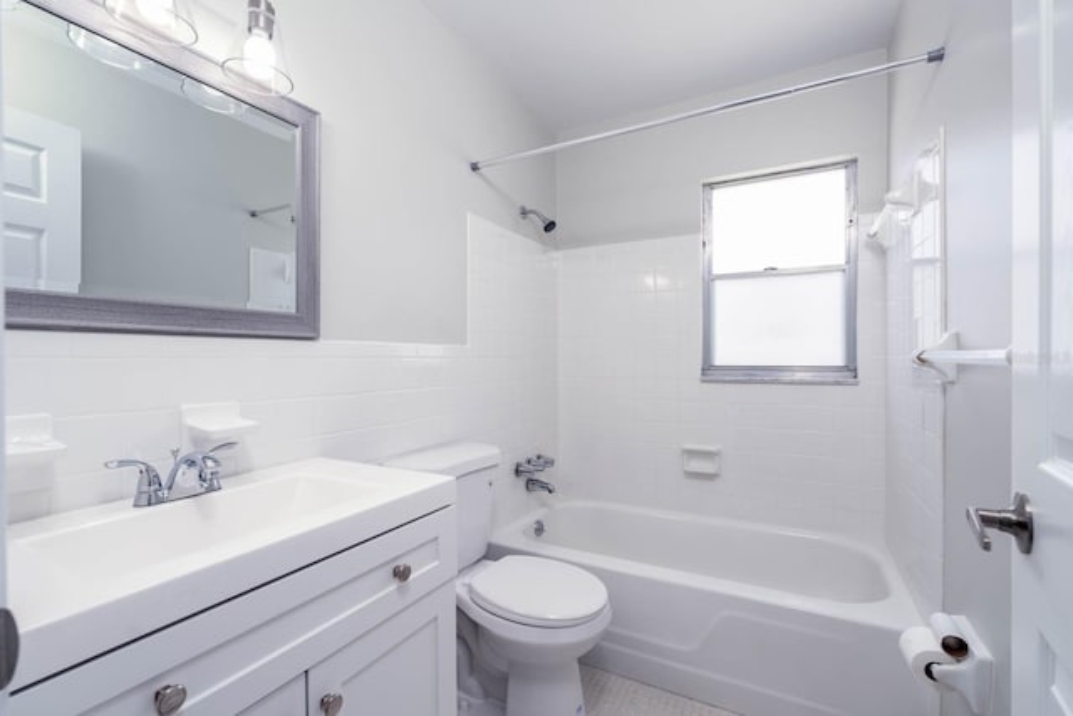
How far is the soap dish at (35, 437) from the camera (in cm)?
93.6
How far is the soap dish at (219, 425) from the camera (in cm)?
120.3
